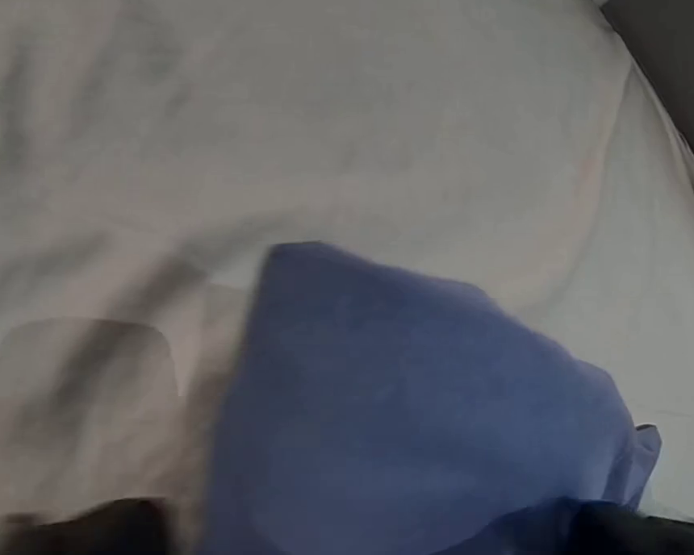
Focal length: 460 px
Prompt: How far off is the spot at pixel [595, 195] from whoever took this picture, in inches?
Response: Maybe 13.4 inches.

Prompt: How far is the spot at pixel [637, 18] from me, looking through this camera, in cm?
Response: It's 96.4 centimeters away.

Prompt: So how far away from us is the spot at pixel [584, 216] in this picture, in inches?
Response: The camera is 12.3 inches from the spot at pixel [584, 216].

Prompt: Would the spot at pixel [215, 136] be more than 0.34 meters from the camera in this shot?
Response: No

